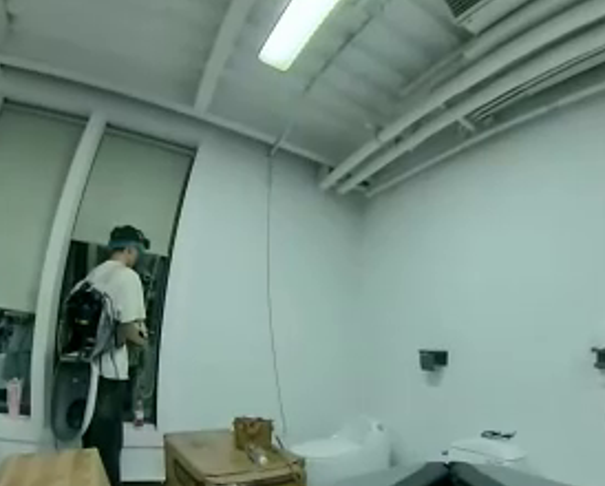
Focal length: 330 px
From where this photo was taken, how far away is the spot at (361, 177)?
It's 300.2 centimetres away.

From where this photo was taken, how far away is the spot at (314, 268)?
It's 308.1 centimetres away.

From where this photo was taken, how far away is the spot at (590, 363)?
It's 107.7 centimetres away.

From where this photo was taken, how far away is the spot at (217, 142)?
It's 307.0 centimetres away.

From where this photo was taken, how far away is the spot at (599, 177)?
It's 126.1 centimetres away.

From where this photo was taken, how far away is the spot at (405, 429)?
It's 214.3 centimetres away.

